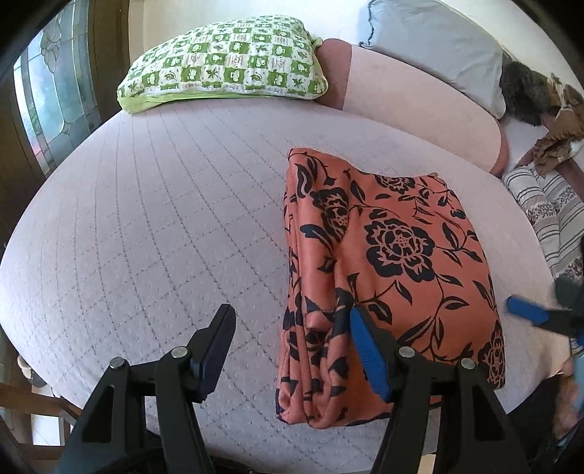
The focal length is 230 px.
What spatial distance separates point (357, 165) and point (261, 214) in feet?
0.49

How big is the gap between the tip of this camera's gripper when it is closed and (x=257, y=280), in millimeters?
48

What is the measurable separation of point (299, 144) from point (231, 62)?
28.0 cm

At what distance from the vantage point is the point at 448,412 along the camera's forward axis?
0.166 feet

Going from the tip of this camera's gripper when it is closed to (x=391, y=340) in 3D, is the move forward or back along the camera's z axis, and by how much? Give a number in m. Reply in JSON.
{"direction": "back", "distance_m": 0.048}

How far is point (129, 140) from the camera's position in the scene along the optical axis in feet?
0.88

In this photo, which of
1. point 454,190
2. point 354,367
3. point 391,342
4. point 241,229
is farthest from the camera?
point 454,190

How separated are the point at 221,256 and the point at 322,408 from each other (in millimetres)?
133

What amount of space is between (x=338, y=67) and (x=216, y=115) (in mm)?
310

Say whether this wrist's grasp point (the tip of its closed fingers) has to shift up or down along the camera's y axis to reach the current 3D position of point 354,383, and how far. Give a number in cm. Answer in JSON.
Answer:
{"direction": "down", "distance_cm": 3.5}

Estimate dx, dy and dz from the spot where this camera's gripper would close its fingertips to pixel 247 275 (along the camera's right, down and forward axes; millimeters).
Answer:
(-34, -16, 40)

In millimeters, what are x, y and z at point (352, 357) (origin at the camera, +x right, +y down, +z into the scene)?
(32, 56, 106)

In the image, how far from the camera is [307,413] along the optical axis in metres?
0.10

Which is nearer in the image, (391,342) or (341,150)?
(391,342)

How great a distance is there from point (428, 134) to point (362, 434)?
60.0cm

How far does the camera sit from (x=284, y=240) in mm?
192

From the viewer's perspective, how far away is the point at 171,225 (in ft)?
0.61

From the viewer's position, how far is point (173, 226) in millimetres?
187

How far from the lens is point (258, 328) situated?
0.15 m

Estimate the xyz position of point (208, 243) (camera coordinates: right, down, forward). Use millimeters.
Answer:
(-71, -6, 182)

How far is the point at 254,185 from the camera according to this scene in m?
0.23

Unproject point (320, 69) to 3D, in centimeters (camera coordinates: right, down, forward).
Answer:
(6.5, -41.8, 39.4)

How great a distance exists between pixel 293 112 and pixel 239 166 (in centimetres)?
19.4

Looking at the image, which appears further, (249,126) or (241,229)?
(249,126)

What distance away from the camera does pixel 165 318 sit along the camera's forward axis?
144mm

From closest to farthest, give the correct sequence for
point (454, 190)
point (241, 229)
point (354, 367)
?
1. point (354, 367)
2. point (241, 229)
3. point (454, 190)

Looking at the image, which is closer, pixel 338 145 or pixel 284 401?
pixel 284 401
